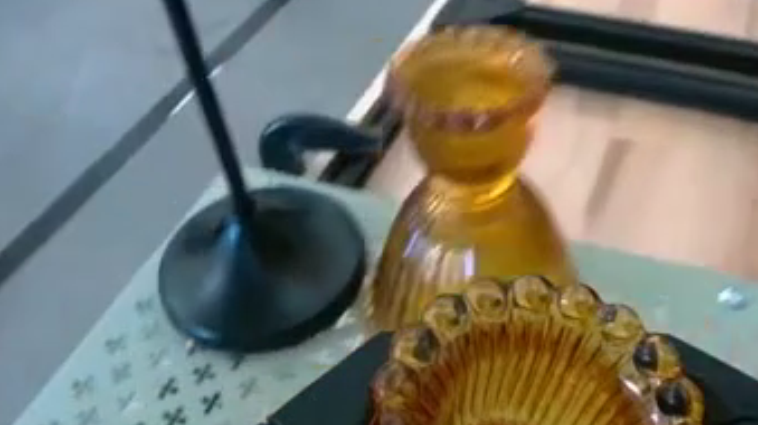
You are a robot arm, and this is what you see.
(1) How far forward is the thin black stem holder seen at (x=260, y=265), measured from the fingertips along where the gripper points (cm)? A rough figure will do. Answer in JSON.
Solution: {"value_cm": 11}
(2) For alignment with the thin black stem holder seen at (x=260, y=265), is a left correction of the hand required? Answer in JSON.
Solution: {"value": true}
